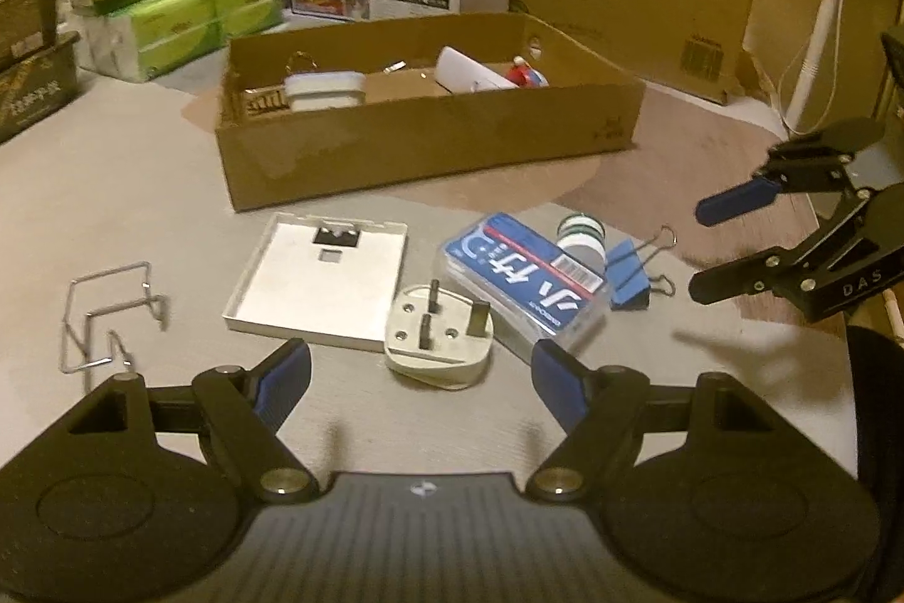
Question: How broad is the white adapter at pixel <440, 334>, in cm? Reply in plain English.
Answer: In reality, the white adapter at pixel <440, 334> is 5.0 cm wide.

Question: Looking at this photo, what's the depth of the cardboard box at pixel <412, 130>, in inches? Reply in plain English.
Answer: In this image, the depth of the cardboard box at pixel <412, 130> is roughly 12.0 in.

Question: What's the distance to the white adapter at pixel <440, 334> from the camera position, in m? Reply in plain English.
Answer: The white adapter at pixel <440, 334> sits 0.212 m from the camera.

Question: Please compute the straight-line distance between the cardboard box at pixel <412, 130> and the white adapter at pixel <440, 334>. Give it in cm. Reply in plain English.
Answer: As the crow flies, the cardboard box at pixel <412, 130> to the white adapter at pixel <440, 334> is 14.8 cm.

